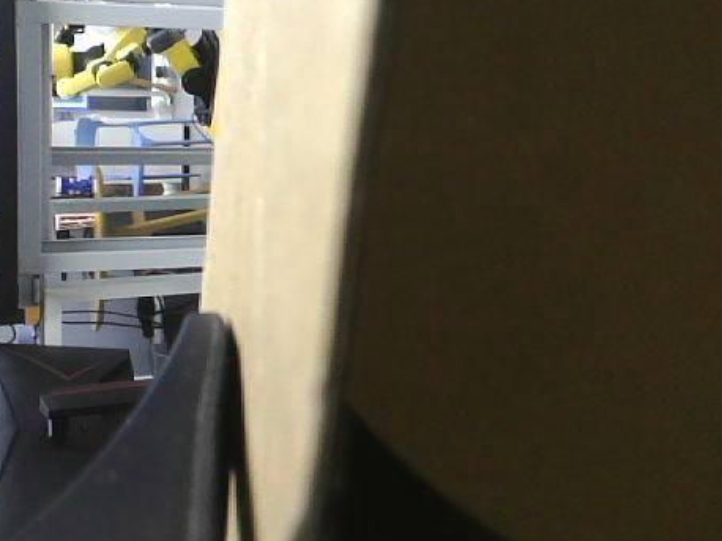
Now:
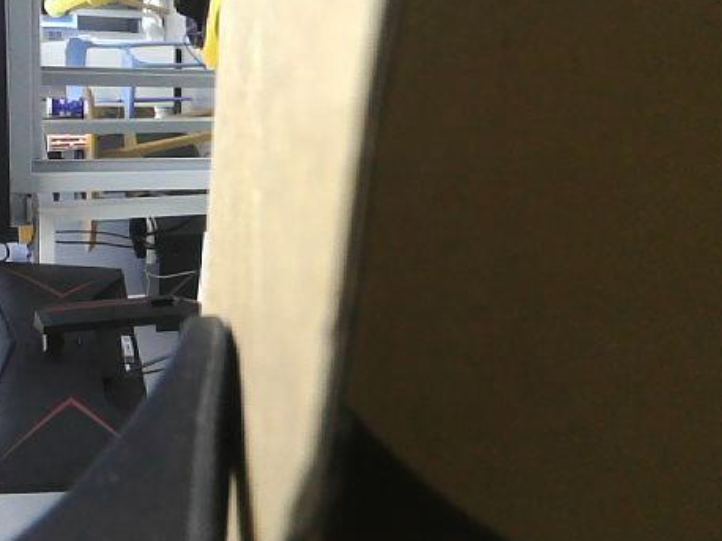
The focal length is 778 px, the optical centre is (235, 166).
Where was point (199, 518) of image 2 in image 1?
on the gripper
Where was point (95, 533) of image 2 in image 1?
on the gripper
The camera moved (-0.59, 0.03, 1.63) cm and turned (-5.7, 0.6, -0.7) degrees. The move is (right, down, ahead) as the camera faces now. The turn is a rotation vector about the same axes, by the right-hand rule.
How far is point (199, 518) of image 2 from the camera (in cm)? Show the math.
Match in image 1: it moves with the camera, so can't triangulate
Estimated depth ≈ 6.7 cm
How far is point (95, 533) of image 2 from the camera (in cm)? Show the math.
Match in image 1: it moves with the camera, so can't triangulate
Estimated depth ≈ 6.5 cm
